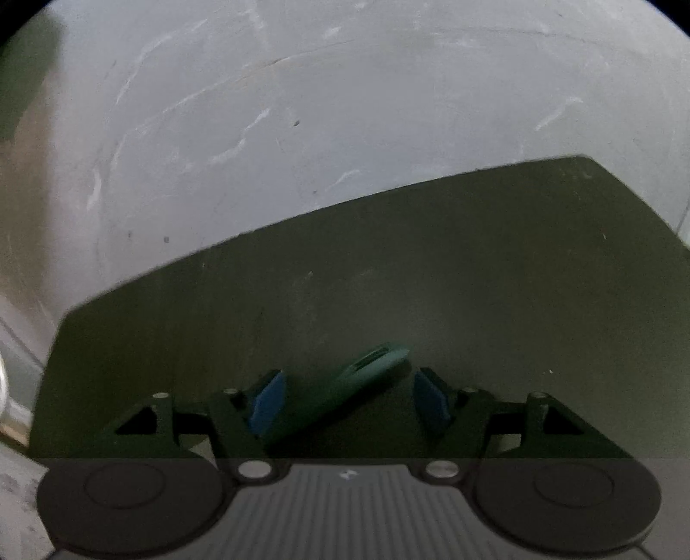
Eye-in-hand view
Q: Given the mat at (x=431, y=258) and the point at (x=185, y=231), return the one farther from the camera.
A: the point at (x=185, y=231)
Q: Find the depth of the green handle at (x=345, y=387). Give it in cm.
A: 16.1 cm
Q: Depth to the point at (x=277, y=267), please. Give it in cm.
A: 24.7 cm
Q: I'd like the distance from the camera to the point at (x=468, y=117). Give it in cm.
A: 24.0 cm
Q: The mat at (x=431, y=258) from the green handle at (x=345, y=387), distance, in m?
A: 0.112 m
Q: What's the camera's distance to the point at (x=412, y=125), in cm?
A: 24.1 cm
